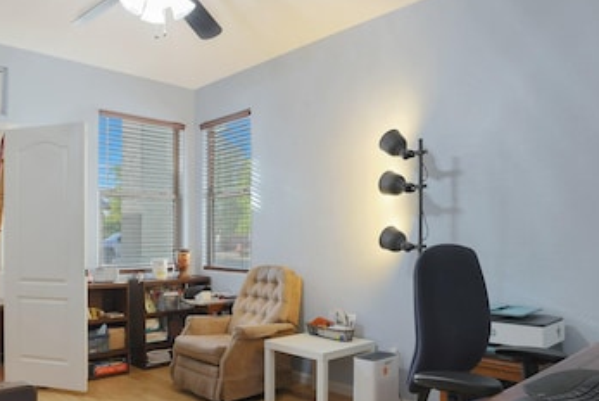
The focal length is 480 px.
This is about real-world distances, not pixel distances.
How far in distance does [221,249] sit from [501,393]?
379 cm

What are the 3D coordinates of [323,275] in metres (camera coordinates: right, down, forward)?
(0.19, 0.63, 3.96)

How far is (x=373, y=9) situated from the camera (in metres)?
3.64

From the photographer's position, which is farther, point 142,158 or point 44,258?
point 142,158

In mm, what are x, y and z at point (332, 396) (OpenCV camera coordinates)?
(250, 1544, 3668)

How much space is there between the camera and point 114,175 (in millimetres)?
4678

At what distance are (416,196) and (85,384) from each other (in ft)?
9.59

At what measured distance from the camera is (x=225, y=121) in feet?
16.2

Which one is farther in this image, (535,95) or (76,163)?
(76,163)

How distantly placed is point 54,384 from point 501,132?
3740mm

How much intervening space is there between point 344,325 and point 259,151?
1.83 meters

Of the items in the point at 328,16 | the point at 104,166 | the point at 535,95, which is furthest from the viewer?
the point at 104,166

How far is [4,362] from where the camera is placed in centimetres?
385

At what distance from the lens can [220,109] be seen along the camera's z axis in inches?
197

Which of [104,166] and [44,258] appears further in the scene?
[104,166]

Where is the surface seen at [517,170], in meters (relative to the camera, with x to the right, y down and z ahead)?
(1.28, -0.16, 3.02)

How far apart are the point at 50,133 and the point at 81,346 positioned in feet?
5.72

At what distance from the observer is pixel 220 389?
330cm

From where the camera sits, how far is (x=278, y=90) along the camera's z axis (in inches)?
174

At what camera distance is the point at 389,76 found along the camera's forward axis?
3.67 metres

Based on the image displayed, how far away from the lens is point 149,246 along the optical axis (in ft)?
16.1

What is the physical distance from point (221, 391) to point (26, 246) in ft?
6.58

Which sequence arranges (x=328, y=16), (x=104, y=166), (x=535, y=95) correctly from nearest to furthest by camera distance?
(x=535, y=95) → (x=328, y=16) → (x=104, y=166)
